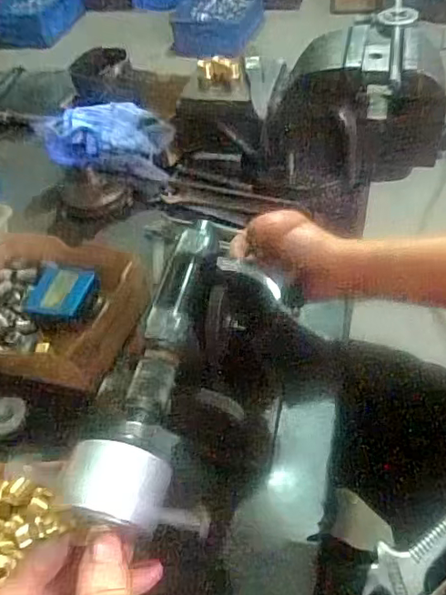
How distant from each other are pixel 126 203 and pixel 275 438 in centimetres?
35.5

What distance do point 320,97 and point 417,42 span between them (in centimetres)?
11.3

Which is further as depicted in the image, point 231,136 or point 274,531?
point 231,136

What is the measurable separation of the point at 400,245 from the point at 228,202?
10.11 inches

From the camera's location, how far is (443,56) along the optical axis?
506 mm

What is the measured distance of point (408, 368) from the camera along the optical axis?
53.5cm

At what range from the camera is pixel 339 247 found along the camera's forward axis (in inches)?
17.42

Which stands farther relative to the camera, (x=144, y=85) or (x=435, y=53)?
(x=144, y=85)

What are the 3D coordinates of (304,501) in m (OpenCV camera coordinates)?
(0.064, 0.154, 0.400)

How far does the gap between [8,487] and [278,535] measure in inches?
7.44

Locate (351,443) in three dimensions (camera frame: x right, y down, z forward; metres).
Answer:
(0.135, 0.149, 0.536)

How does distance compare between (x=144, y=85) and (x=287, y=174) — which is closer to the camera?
(x=287, y=174)

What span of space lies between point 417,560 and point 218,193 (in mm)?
447

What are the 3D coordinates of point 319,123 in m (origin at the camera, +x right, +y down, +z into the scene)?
(0.110, -0.196, 0.585)

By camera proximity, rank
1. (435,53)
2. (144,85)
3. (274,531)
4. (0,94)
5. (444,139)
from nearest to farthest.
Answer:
(274,531)
(435,53)
(444,139)
(144,85)
(0,94)

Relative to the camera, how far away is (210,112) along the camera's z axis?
0.60 m

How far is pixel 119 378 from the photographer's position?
0.50 meters

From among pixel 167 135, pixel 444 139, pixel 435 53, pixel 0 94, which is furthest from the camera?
pixel 0 94

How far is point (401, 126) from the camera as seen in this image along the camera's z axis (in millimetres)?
576

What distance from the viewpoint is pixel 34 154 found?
735 mm

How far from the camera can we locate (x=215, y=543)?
380 millimetres

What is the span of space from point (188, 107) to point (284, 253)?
0.845ft

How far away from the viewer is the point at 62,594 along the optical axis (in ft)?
0.78
